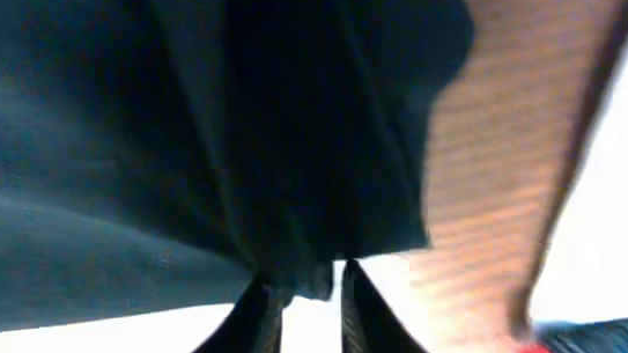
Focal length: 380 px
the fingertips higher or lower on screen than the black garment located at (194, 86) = lower
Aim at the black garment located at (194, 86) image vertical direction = up
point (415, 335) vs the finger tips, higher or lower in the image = lower
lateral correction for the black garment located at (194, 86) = left
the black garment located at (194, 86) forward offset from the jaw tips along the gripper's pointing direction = 6 millimetres
